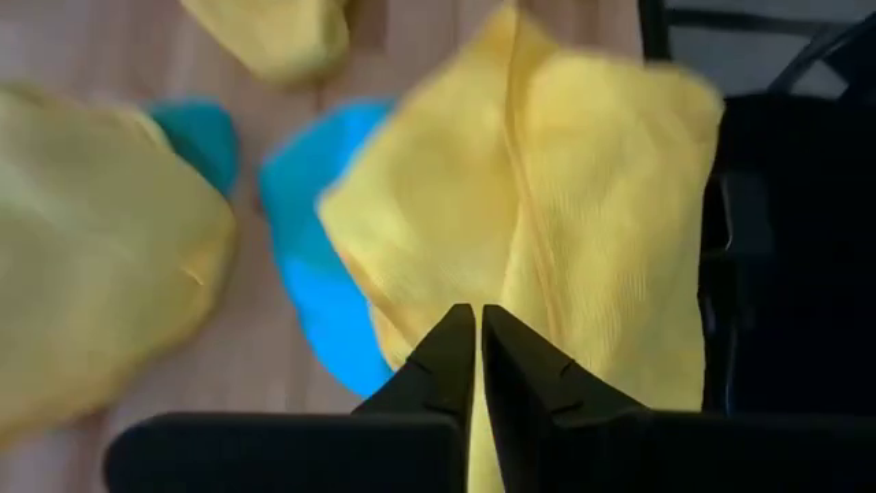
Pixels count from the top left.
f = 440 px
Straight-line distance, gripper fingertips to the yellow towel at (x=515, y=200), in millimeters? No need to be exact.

Measured at the fingertips, my distance to the yellow towel at (x=515, y=200) is 93 mm.

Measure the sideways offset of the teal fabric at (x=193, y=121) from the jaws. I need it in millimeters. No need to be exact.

Measured sideways from the fingers, the position of the teal fabric at (x=193, y=121) is 155 mm left.

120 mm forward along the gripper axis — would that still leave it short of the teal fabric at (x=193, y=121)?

yes

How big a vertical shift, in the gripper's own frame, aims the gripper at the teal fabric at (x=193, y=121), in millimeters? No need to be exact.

In the gripper frame, the vertical correction needed to align with the teal fabric at (x=193, y=121) is 39 mm up.

